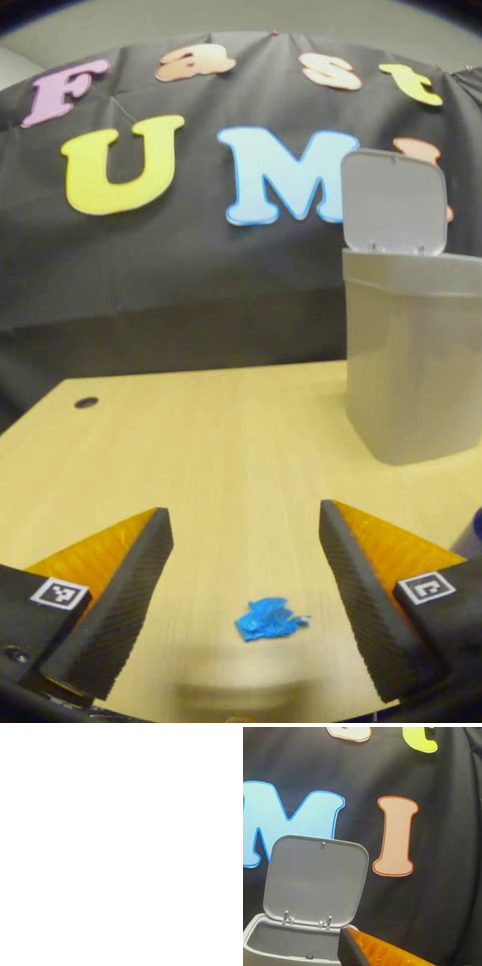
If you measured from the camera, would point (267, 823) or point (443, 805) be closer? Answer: point (267, 823)
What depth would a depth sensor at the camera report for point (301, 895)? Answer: 0.442 meters
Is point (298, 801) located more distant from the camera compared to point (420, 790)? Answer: no
